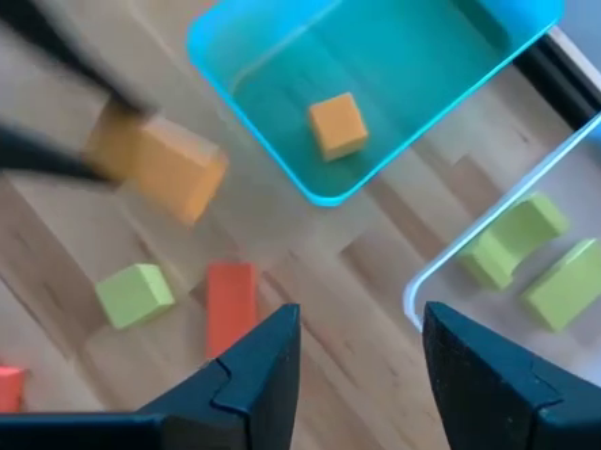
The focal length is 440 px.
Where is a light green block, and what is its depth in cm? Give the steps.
Location: (134, 296)
Endpoints: (122, 270), (147, 318)
Size in the image = √((147 − 122)² + (318 − 270)²) = 54 px
Actual size ≈ 3.2 cm
Distance = focal length × actual size ÷ size in the image = 440 × 3.2 ÷ 54 = 26.1 cm
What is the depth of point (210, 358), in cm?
27.4
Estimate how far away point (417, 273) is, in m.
0.298
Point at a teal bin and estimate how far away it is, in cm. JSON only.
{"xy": [285, 53], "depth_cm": 30.8}
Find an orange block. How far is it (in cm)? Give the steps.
Location: (231, 277)
Endpoints: (208, 311), (255, 311)
Size in the image = 255 − 208 = 47 px
Actual size ≈ 3.0 cm
Distance = focal length × actual size ÷ size in the image = 440 × 3.0 ÷ 47 = 28.1 cm
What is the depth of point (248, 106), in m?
0.304
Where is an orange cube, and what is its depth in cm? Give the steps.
Location: (334, 114)
Endpoints: (328, 100), (349, 153)
Size in the image = √((349 − 328)² + (153 − 100)²) = 57 px
Actual size ≈ 3.5 cm
Distance = focal length × actual size ÷ size in the image = 440 × 3.5 ÷ 57 = 27.0 cm
